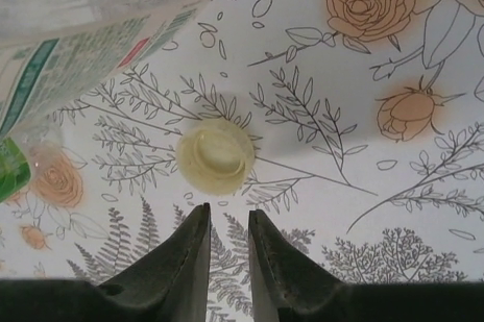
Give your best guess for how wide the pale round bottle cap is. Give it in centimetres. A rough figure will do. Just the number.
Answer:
3
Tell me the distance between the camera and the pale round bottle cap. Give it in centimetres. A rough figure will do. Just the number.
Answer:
17
